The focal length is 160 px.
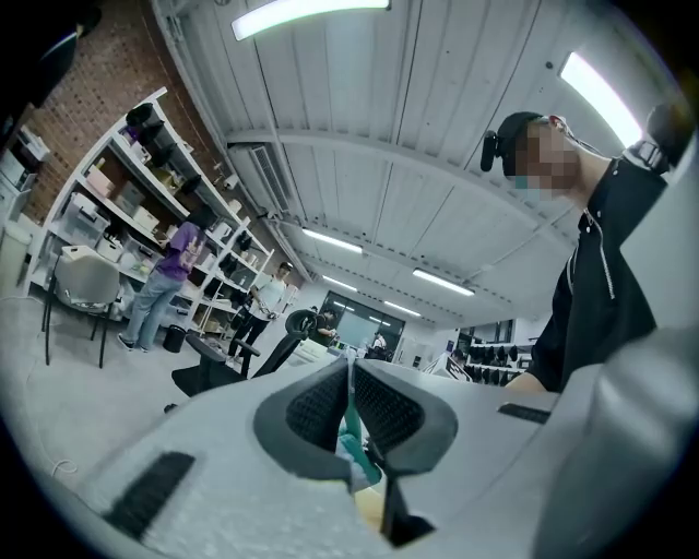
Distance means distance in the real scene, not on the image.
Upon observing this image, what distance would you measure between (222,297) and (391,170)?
3.19 metres

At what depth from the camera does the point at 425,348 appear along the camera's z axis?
4.93 metres

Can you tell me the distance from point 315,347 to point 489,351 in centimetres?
330.5

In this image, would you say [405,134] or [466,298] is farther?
[466,298]

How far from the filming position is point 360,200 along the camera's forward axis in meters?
2.44

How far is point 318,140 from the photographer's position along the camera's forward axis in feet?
4.92

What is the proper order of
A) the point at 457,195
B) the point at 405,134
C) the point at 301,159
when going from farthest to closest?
the point at 301,159 > the point at 457,195 > the point at 405,134

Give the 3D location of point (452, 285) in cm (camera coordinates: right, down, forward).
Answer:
(186.6, 14.0, 270.1)

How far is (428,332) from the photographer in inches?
198.71

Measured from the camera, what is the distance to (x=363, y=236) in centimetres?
330.1

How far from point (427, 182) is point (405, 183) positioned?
274 mm

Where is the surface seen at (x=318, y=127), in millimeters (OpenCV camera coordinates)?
(-362, -1769, 1520)

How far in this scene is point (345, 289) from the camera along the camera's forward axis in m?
5.27

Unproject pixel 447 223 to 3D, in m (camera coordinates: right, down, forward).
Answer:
(1.388, -0.775, 2.083)

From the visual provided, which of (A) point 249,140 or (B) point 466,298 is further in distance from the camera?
(B) point 466,298

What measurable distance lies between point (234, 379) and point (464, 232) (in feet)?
10.07

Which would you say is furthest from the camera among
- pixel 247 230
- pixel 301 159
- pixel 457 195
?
pixel 247 230

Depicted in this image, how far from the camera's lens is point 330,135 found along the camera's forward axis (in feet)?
4.88

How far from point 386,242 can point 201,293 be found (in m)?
3.24

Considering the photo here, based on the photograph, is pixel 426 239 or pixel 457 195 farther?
pixel 426 239

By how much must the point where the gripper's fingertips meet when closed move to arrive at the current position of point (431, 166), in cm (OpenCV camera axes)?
(78.7, -112.8, 120.8)

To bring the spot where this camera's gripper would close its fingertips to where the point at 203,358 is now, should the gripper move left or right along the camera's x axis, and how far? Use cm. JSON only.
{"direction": "left", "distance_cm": 72.7}

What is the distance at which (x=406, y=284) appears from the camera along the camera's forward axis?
4375mm

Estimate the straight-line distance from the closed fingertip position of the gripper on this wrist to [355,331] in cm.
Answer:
500.2

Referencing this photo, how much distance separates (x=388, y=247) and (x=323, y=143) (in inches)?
88.44

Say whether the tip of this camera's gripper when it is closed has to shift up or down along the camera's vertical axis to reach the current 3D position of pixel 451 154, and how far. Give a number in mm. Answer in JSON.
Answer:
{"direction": "up", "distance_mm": 1289}

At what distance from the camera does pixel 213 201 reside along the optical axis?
179.6 centimetres
